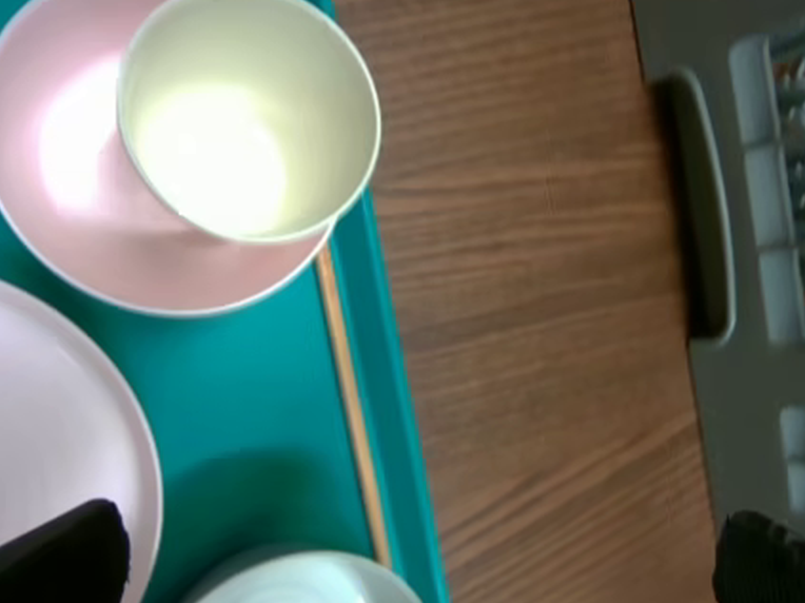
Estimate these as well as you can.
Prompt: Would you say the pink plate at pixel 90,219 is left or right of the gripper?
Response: left

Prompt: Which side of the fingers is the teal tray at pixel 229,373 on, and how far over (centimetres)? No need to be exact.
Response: left by 8 centimetres

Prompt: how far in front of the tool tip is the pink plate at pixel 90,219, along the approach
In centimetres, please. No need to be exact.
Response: 15 centimetres

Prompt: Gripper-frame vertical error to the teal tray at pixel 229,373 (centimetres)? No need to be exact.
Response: down by 7 centimetres

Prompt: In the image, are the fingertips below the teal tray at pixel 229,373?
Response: yes

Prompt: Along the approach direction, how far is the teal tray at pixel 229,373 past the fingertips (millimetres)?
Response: 158 millimetres

